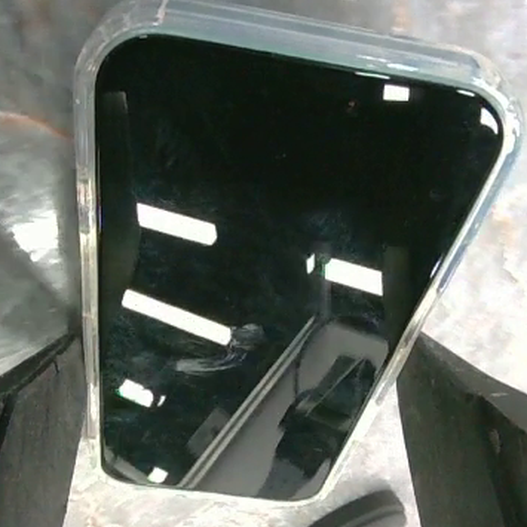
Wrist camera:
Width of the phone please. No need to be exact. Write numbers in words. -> seventy-six millimetres
